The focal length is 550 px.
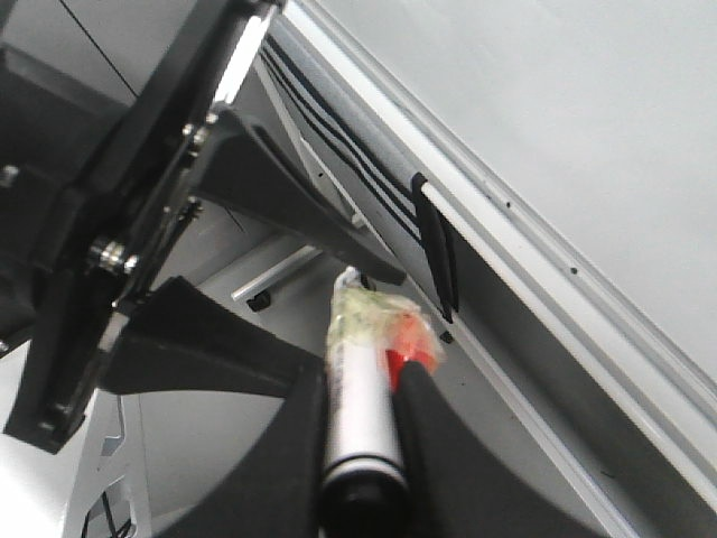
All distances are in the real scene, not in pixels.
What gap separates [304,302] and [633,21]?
1159 mm

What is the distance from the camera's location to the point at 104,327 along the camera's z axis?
0.164 metres

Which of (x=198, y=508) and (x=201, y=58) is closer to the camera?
(x=198, y=508)

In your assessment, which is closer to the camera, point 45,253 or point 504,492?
point 504,492

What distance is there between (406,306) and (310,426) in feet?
0.189

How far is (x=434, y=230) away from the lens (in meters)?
0.493

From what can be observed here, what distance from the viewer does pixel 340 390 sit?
101 millimetres

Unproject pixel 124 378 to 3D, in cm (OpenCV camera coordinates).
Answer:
(-7.5, 3.8, 17.3)

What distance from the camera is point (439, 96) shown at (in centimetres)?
29.8

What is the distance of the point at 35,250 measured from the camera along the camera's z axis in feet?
0.449

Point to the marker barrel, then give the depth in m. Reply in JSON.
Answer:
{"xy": [361, 404], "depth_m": 0.095}

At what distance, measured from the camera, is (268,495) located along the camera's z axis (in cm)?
6.9

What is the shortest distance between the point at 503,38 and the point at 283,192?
0.119 m

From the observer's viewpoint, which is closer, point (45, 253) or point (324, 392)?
point (324, 392)

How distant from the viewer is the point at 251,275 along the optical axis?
133.7 centimetres

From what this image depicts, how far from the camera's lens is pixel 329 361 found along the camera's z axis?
4.46 inches

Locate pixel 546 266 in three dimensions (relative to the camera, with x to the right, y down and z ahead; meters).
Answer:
(0.101, 0.005, 0.303)

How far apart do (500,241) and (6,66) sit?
258 millimetres
